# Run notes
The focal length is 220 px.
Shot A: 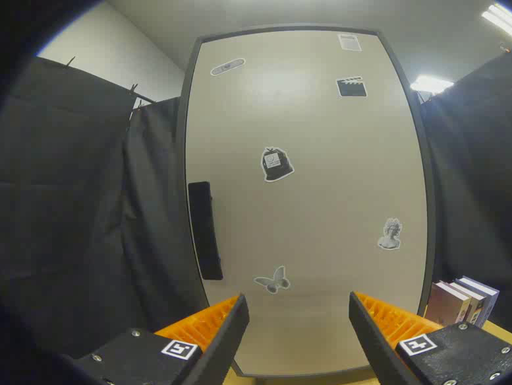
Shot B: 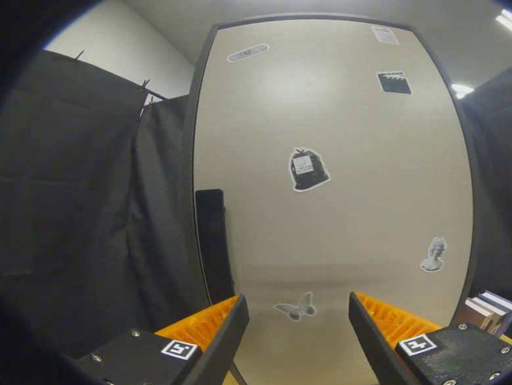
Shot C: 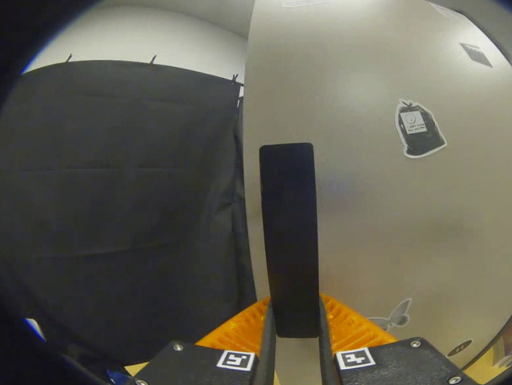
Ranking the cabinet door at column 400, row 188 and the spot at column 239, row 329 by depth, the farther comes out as the cabinet door at column 400, row 188.
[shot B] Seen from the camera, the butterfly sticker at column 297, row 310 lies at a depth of 22 centimetres.
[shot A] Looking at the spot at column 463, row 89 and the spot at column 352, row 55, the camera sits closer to the spot at column 352, row 55.
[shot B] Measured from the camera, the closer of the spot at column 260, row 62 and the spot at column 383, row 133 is the spot at column 383, row 133.
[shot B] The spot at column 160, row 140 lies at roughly 126 centimetres from the camera.
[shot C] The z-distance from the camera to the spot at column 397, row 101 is 12 centimetres.
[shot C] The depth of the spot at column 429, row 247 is 11 centimetres.
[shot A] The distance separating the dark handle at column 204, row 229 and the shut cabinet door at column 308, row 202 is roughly 14 centimetres.
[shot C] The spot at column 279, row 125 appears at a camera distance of 15 centimetres.
